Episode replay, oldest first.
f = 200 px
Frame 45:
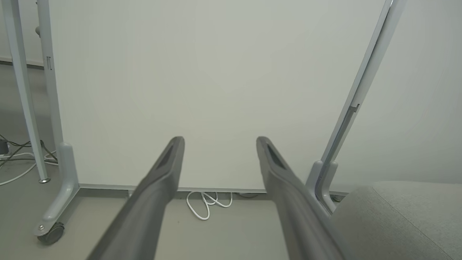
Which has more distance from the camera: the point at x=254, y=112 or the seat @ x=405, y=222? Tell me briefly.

The point at x=254, y=112 is the farther one.

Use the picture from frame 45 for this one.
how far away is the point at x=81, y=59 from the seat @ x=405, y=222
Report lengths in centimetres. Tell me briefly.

It comes to 92.0 cm.

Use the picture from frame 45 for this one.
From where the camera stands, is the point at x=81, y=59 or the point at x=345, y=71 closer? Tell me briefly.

That's the point at x=81, y=59.

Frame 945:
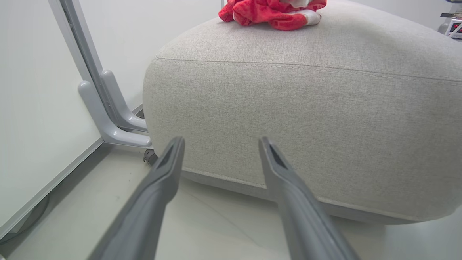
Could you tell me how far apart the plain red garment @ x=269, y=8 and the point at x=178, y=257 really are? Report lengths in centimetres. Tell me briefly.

47.2 cm

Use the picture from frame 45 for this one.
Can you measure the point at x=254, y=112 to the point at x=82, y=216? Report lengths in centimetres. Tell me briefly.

Just about 70.3 cm.

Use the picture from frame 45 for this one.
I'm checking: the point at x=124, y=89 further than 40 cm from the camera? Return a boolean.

True

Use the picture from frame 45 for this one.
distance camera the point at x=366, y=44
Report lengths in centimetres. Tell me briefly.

The camera is 64.9 cm from the point at x=366, y=44.

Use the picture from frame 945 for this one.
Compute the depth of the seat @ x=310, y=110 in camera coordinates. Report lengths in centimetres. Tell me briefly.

Approximately 25.0 cm.

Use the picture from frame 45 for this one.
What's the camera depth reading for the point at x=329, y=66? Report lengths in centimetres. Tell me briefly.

About 65.9 cm.

